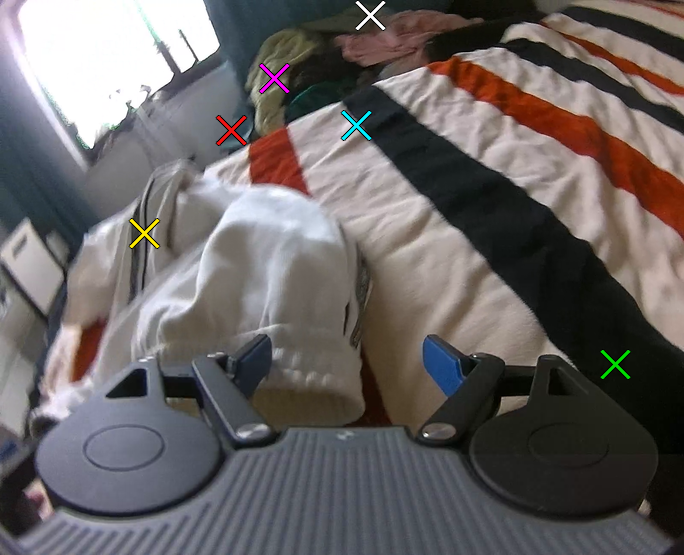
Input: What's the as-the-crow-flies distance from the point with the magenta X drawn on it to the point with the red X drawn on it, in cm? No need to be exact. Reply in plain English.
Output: Straight-line distance, the point with the magenta X drawn on it to the point with the red X drawn on it: 40 centimetres.
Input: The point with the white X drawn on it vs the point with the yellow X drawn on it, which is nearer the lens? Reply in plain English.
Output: Looking at the point with the white X drawn on it and the point with the yellow X drawn on it, the camera sits closer to the point with the yellow X drawn on it.
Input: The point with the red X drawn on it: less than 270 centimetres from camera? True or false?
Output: true
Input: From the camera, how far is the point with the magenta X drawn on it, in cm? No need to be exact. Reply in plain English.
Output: The estimated depth of the point with the magenta X drawn on it from the camera is 113 centimetres.
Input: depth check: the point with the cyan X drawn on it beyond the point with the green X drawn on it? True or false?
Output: true
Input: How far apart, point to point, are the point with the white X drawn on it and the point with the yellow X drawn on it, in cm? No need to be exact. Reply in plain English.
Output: Taking depth into account, the point with the white X drawn on it and the point with the yellow X drawn on it are 140 centimetres apart.
